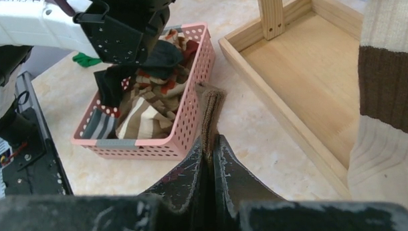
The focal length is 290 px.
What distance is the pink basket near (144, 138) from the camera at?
501 millimetres
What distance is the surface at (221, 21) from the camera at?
730 millimetres
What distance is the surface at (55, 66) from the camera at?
888 millimetres
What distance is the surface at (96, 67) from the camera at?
806 millimetres
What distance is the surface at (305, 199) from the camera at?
407 millimetres
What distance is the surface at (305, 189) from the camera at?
414 millimetres
